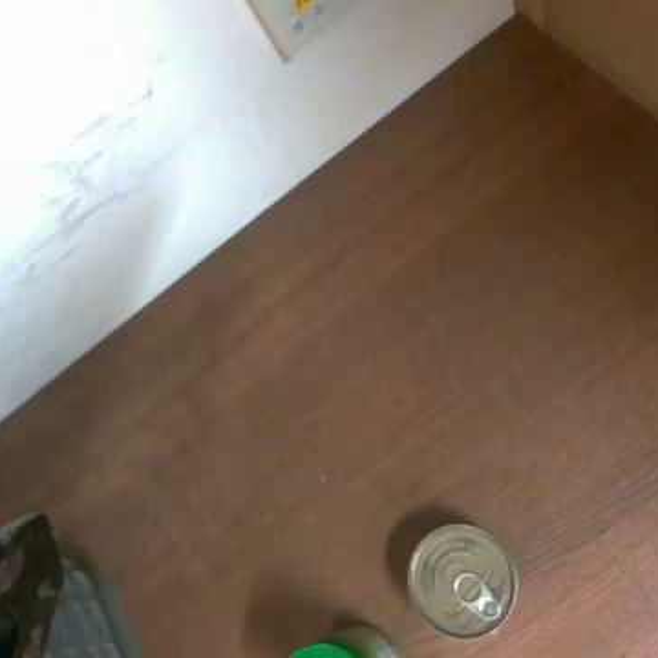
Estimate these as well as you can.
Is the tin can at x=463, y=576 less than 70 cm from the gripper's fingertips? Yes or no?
yes
